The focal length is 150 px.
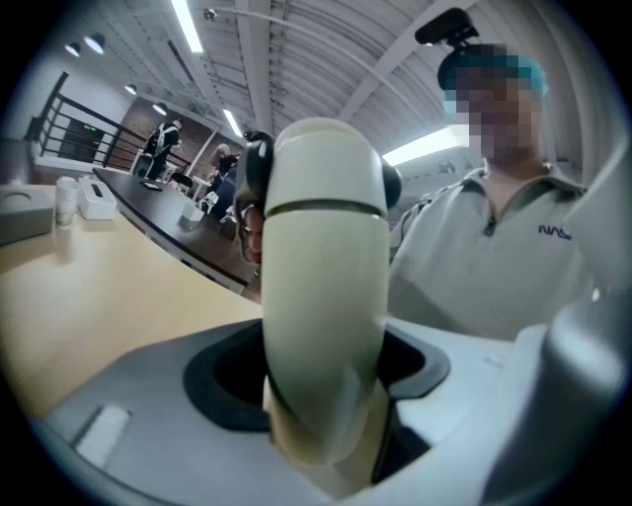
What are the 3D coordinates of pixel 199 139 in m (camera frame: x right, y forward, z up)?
(-3.369, 3.032, 3.109)

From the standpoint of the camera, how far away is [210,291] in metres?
0.380

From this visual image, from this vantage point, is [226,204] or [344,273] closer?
[344,273]

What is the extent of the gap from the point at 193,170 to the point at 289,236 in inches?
202.88

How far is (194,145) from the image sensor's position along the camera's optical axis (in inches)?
118.61

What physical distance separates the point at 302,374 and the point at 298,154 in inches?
4.76

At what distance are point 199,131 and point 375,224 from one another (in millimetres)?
5611

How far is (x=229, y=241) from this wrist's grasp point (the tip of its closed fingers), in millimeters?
880

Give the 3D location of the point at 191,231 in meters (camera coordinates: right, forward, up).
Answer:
(-0.620, 0.600, 0.078)

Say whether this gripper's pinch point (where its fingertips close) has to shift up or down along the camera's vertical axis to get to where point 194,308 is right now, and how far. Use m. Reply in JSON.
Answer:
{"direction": "down", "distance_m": 0.097}

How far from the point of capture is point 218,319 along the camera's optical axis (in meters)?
0.311

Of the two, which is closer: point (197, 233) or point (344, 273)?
point (344, 273)

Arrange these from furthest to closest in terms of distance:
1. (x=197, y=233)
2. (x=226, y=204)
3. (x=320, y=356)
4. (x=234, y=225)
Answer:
(x=226, y=204), (x=234, y=225), (x=197, y=233), (x=320, y=356)

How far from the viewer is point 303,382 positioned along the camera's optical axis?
66 millimetres

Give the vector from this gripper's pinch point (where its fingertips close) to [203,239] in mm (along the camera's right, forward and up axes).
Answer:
(-561, 514, 92)

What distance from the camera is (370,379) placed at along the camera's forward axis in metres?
0.073

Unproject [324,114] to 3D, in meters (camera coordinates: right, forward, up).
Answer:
(0.125, 1.979, 2.230)

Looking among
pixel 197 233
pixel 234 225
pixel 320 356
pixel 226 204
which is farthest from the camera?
pixel 226 204

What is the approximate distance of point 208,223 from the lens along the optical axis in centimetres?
83.5

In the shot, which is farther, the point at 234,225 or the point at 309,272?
the point at 234,225

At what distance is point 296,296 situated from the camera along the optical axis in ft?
0.222

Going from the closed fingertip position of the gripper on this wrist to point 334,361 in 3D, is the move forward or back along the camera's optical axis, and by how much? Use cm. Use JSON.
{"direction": "back", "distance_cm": 4.5}

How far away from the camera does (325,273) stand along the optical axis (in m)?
0.066

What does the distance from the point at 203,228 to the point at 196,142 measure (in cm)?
466.7

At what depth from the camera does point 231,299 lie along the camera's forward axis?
40.8cm

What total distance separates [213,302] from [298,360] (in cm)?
40.7
